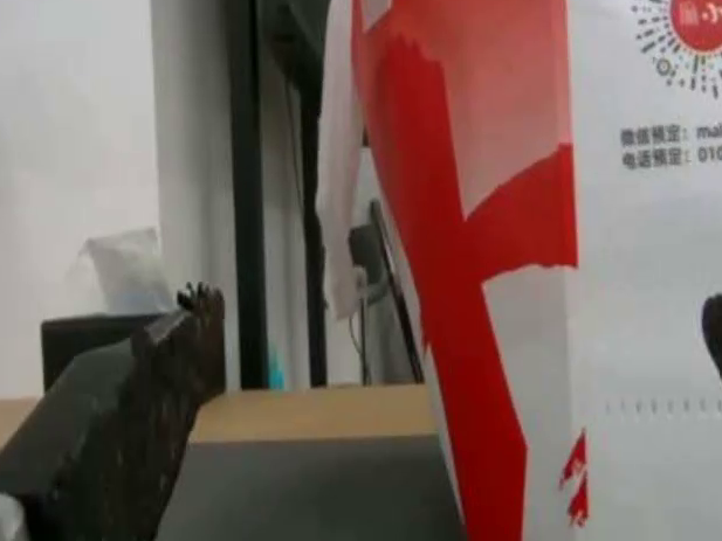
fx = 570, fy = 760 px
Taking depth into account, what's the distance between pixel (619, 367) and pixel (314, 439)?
The real-world distance between pixel (619, 367) and pixel (314, 439) is approximately 0.434m.
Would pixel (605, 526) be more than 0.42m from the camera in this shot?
No
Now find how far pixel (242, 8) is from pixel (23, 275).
The segment joining pixel (23, 275) and pixel (242, 8) has a length of 0.473m.
